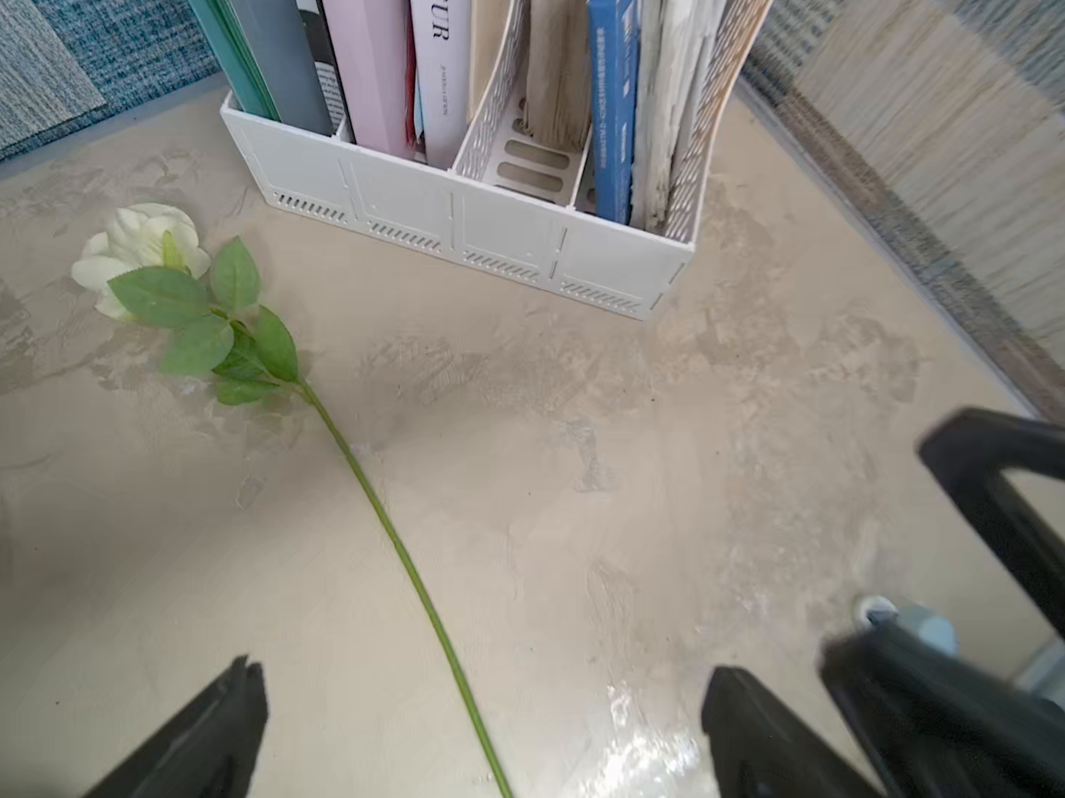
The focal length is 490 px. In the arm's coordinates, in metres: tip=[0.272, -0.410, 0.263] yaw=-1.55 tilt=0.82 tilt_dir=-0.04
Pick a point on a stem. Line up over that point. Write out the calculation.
Stem: pixel (310, 396)
Spot straight below the gripper: (468, 627)
Gap right in the picture ≈ -0.116 m
Gap up in the picture ≈ 0.147 m
Picture right, in the arm's axes = (cos(yaw), sin(yaw)) = (cos(-1.55), sin(-1.55)) = (0.021, -1.000)
Picture up, in the arm's axes = (-sin(yaw), cos(yaw)) = (1.000, 0.021)
Move = gap right · picture right + gap up · picture up = -0.116 · (0.021, -1.000) + 0.147 · (1.000, 0.021) = (0.145, 0.119) m
New position = tip + move = (0.272, -0.410) + (0.145, 0.119) = (0.417, -0.291) m
Distance to move = √(0.145² + 0.119²) = 0.188 m
Lined up already (within 0.02 m)? 0.188 ≥ 0.02, so no
